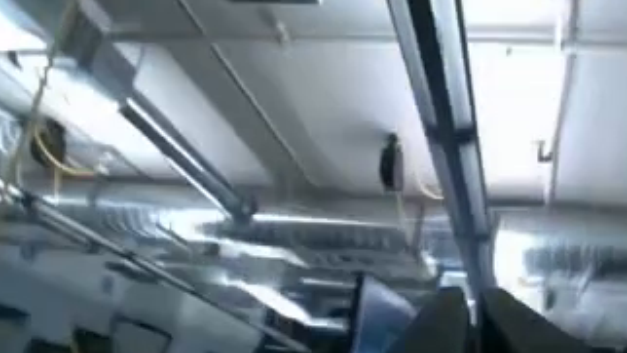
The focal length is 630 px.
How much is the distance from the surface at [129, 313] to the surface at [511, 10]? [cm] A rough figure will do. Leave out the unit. 343
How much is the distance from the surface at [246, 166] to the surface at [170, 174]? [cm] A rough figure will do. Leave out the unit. 51
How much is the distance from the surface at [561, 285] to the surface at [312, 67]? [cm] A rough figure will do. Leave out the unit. 200
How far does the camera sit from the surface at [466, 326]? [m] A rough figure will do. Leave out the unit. 0.09
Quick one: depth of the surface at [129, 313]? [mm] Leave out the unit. 4569
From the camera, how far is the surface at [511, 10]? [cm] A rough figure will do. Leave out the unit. 223
